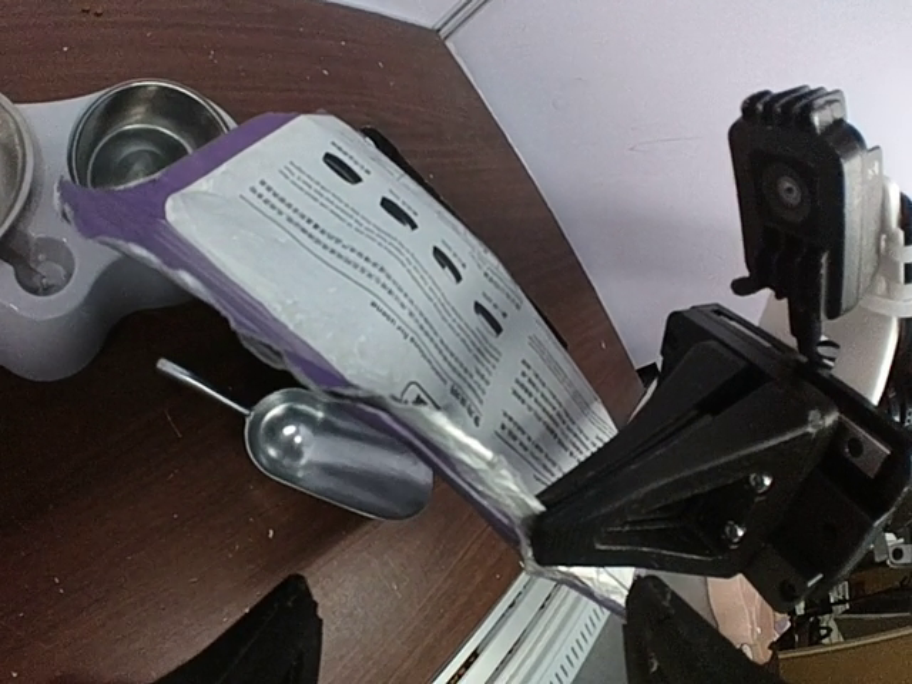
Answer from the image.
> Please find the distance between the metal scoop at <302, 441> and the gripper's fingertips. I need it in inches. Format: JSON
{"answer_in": 7.8}
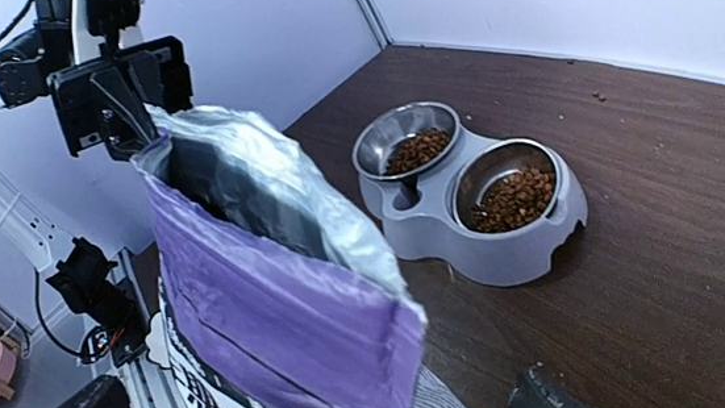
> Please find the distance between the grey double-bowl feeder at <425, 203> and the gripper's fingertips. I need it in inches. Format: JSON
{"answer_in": 14.8}
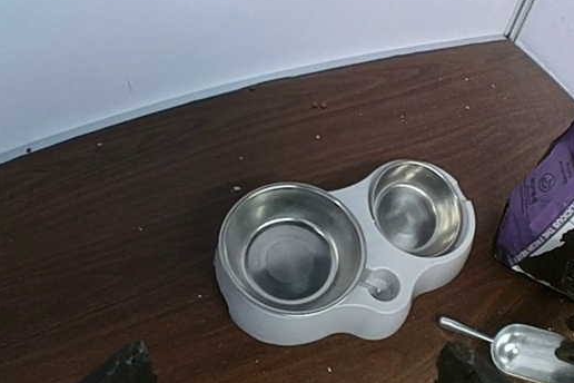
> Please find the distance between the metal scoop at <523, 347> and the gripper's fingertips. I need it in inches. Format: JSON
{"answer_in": 14.2}
